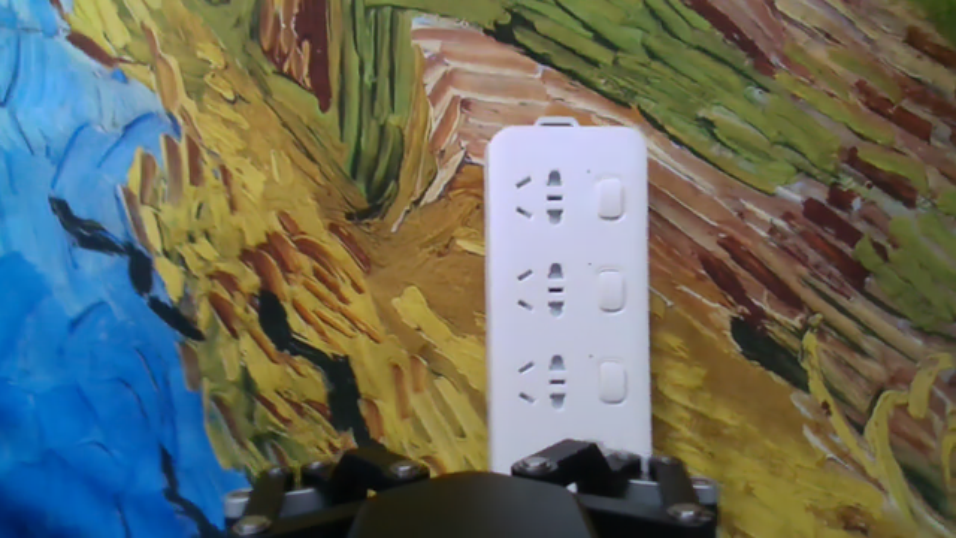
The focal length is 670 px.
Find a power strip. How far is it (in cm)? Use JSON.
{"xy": [565, 172], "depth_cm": 30.2}
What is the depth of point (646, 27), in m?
0.33
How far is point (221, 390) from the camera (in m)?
0.32
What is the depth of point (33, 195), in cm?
31.1
